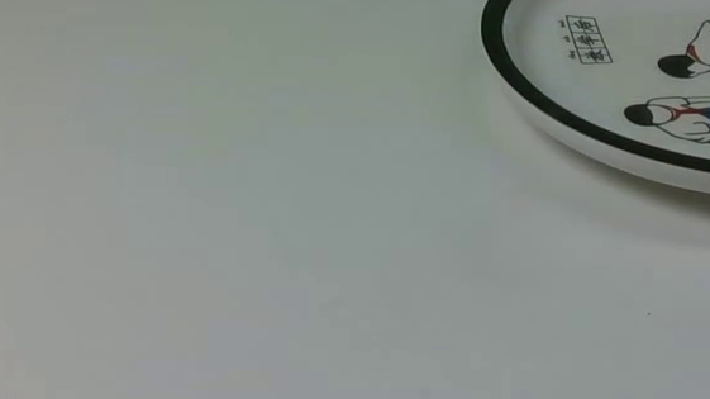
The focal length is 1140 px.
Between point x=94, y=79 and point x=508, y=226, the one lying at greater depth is point x=94, y=79.
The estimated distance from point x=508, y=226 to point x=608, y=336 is 5.6 centimetres.
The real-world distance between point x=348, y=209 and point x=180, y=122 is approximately 8.2 centimetres.
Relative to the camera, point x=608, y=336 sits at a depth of 32.5 centimetres.
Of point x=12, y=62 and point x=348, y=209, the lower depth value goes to point x=348, y=209.
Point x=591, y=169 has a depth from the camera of 39.0 centimetres.
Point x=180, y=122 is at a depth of 42.0 centimetres.
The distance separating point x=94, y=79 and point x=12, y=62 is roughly 3.7 centimetres.
